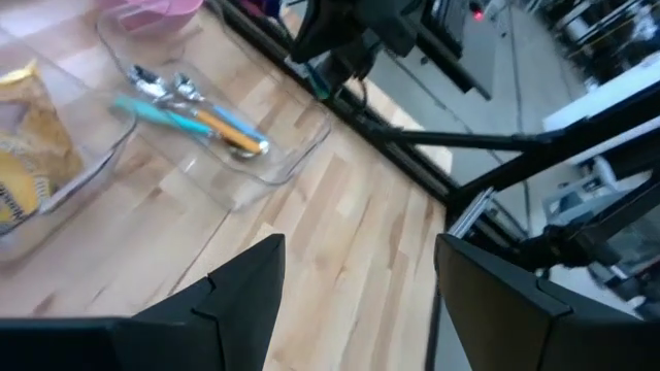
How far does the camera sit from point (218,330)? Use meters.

Roughly 0.058 m.

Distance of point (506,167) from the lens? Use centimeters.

Roughly 61.0 cm from the viewpoint.

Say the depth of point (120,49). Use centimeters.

Its depth is about 44.2 cm.

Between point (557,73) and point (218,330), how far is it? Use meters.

About 6.663 m, straight-line.

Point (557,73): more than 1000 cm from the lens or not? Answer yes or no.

No

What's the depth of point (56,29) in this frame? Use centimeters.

It's roughly 40.7 cm from the lens.

